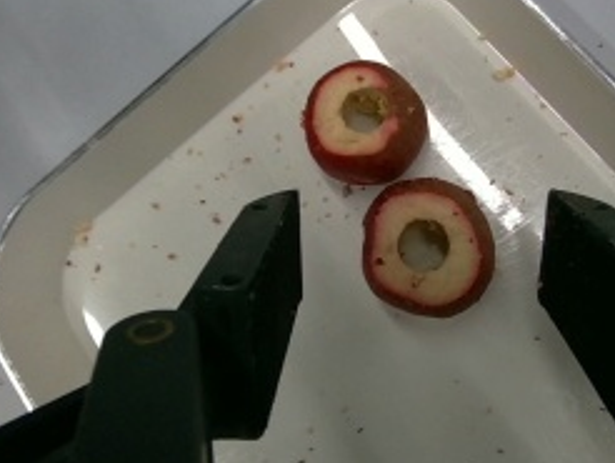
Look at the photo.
Move the cored red fruit at pixel (428, 236), not the camera: which way, horizontally, gets it centred in the image?
A) left B) right
Answer: A)
Is the cored red fruit at pixel (428, 236) narrow enough to fit in the gripper, which opens to 5.1 cm?
A) Yes B) No
Answer: A)
If the cored red fruit at pixel (428, 236) were slid to the tray at pixel (428, 404), which way would it move in the image, down or up?
A) down B) up
Answer: A)
Which way does the tray at pixel (428, 404) need to move, left or right, to be horizontally centred in the photo?
A) right B) left
Answer: B)
